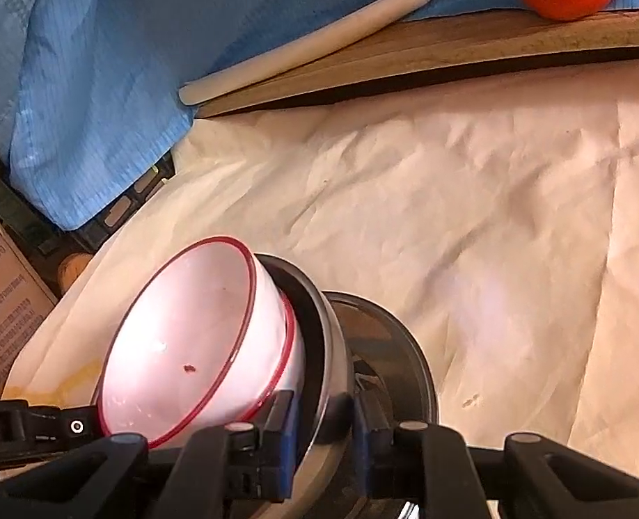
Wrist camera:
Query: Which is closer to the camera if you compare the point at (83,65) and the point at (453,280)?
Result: the point at (453,280)
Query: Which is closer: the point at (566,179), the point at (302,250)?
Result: the point at (566,179)
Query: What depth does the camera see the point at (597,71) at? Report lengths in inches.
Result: 11.4 inches
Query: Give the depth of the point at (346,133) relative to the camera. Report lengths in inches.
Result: 16.2 inches
